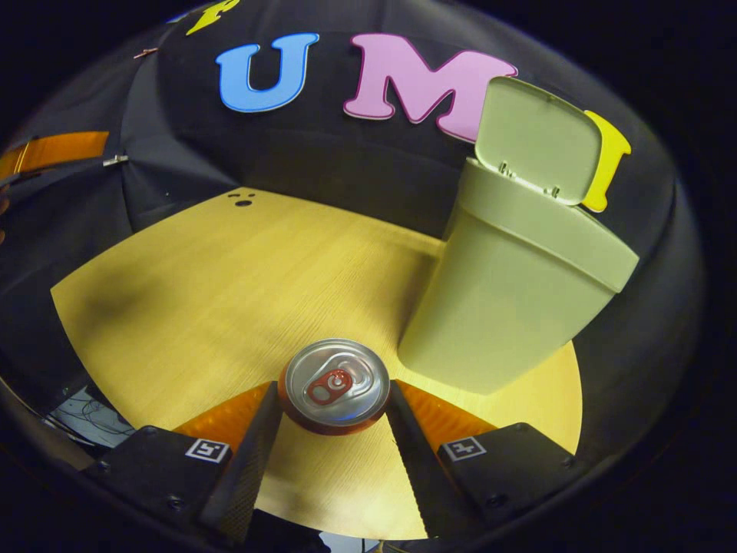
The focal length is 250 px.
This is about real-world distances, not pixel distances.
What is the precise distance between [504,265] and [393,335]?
0.753 feet

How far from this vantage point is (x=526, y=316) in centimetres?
20.4

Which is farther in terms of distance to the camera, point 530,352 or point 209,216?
point 209,216

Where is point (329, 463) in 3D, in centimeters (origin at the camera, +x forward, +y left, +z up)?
(19.0, 3.2, -23.1)

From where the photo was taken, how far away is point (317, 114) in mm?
466

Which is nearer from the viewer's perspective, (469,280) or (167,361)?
(469,280)

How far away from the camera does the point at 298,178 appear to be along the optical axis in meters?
0.657

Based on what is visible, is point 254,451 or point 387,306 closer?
point 254,451

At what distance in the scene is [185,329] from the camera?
0.936 ft

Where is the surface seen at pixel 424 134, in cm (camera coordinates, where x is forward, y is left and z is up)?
(44.5, -13.5, 35.3)

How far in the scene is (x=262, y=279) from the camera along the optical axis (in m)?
0.415

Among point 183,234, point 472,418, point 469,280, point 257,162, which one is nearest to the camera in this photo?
point 472,418

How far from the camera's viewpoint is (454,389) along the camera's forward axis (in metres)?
0.303

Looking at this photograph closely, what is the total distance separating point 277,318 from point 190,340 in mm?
143

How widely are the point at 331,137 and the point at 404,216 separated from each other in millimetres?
308

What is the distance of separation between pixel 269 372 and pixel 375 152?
1.843 feet

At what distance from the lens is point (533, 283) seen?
18.3 cm

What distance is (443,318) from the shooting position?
252 millimetres

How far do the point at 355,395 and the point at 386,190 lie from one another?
1.951ft

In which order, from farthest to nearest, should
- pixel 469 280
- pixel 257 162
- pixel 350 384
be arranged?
pixel 257 162 > pixel 469 280 > pixel 350 384

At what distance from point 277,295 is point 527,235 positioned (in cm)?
37.0

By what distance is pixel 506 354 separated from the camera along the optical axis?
240 millimetres

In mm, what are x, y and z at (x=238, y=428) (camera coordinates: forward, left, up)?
(74, 52, -74)
